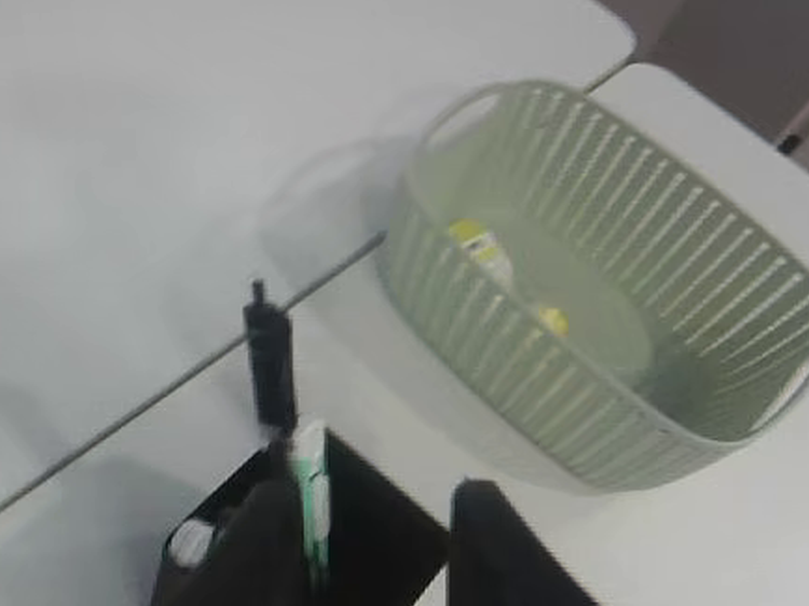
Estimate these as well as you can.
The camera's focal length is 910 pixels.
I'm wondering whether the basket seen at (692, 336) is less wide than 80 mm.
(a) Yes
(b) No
(b) No
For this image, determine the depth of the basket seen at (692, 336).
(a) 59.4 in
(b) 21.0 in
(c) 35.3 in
(b) 21.0 in
